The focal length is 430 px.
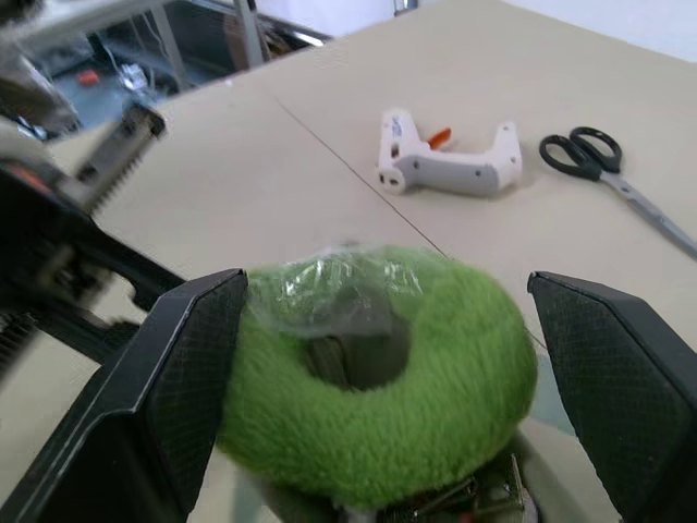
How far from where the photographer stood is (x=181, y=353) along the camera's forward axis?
0.215ft

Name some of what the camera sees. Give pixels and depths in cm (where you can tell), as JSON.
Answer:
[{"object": "white glue gun", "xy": [447, 163], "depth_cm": 34.6}, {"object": "small lime-green fuzzy plush keychain", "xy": [381, 372]}]

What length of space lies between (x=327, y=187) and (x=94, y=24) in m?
0.983

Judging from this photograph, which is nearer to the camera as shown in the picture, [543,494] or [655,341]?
[655,341]

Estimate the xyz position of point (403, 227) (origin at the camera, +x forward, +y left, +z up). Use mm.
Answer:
(342, -48, 25)

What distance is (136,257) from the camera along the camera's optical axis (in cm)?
13.0

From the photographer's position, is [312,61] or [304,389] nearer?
[304,389]

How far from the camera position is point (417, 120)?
436 millimetres

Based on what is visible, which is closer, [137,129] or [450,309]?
[450,309]

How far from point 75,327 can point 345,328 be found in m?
0.084

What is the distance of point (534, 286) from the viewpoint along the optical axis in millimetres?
101

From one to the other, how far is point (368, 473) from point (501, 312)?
4.5 centimetres

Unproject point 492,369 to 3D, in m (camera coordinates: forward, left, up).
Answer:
(0.089, -0.031, -0.023)

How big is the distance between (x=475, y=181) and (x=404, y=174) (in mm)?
57

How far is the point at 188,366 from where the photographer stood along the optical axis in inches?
2.67

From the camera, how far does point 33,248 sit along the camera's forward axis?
0.118m

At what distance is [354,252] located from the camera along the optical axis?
12.0 cm

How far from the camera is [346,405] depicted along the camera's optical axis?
0.287ft
